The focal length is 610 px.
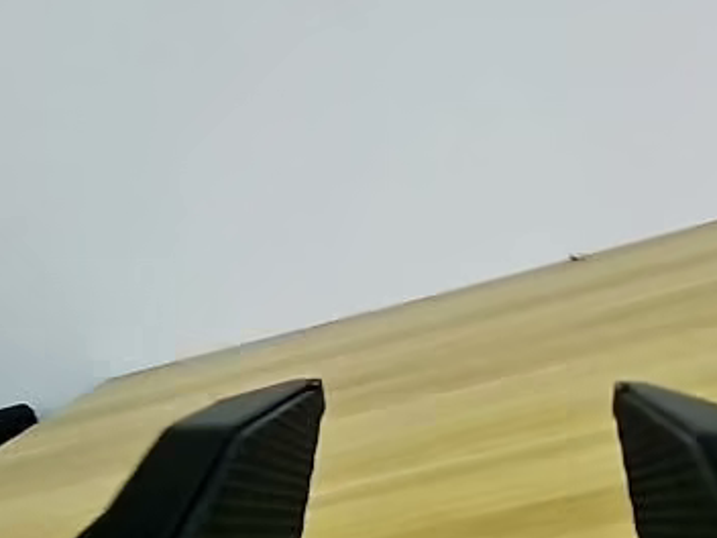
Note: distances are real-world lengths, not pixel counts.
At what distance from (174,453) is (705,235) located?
0.726m

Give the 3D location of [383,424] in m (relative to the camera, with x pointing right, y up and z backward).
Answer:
(0.019, -0.119, -0.463)

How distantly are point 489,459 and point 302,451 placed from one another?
0.299m

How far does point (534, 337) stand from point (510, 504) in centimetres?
24.9

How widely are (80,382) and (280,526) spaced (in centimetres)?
90.6

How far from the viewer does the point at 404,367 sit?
0.568 metres

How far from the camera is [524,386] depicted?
45.1 centimetres

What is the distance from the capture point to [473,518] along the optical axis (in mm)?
314

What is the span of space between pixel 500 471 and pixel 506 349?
0.202 m

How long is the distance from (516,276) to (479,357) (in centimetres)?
24.0

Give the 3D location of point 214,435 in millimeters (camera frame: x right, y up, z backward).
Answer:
(-17, -20, -74)

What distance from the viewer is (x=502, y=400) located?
440 mm

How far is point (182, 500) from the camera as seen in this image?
6.5 cm

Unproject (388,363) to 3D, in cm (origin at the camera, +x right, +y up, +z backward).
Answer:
(2.8, -9.2, -58.9)

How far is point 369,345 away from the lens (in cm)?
65.5

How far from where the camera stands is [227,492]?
68 millimetres

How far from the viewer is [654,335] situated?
46.7cm

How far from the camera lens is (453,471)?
36.4cm
